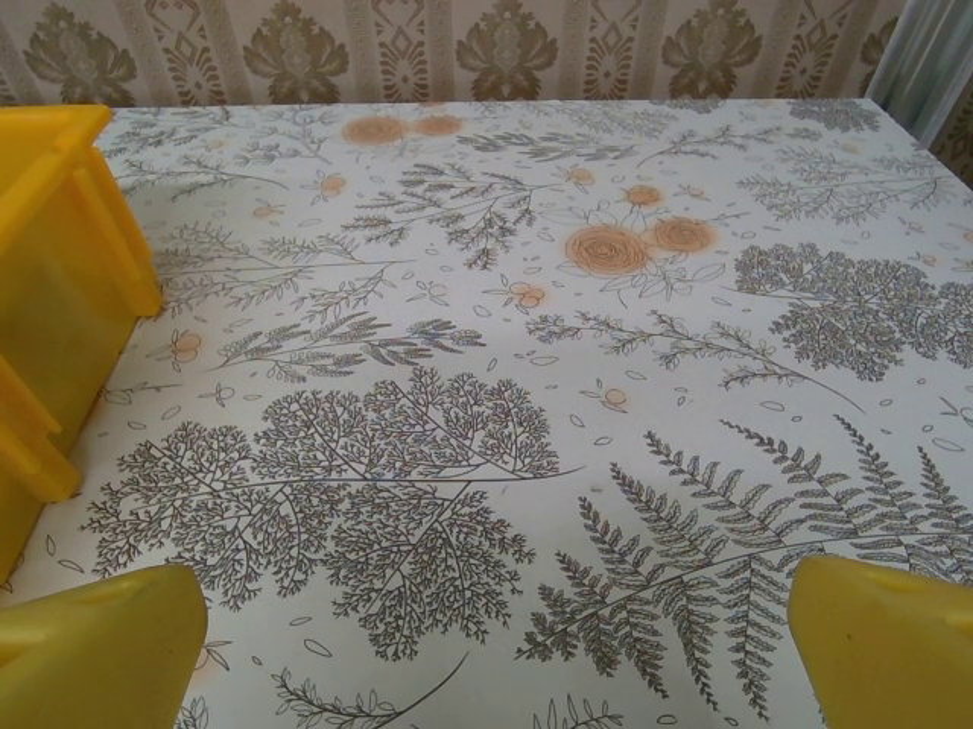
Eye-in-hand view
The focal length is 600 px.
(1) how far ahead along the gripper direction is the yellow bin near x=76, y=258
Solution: Close to 13.5 cm.
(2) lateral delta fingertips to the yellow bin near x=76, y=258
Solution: Something like 14.6 cm left.
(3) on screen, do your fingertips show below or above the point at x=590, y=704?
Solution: The fingertips appear above the point at x=590, y=704 in the picture.
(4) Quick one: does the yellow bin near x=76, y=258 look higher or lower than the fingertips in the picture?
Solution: In the picture, the yellow bin near x=76, y=258 appears higher than the fingertips.
